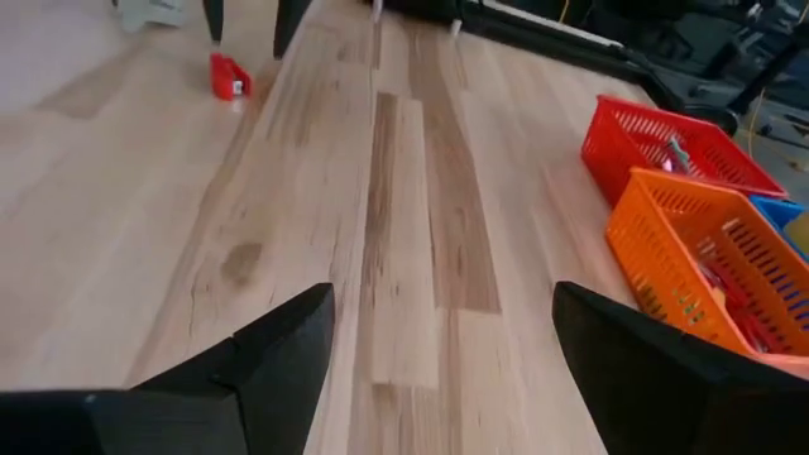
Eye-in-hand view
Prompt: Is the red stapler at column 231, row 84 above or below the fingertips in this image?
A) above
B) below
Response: A)

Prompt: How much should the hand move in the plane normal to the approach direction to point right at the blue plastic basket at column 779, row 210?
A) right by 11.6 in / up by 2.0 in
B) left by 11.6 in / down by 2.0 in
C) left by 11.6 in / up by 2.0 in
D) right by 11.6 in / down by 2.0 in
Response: D)

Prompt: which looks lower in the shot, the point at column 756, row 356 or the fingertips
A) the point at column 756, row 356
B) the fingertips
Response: A)

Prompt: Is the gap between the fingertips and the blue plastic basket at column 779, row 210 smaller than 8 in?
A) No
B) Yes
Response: A)

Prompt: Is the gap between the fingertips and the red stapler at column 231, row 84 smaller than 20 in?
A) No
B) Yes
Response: B)

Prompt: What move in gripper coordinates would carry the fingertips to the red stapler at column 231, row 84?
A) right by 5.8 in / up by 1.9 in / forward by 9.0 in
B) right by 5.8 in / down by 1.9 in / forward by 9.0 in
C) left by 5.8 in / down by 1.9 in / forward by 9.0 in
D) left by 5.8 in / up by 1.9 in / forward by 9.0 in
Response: D)

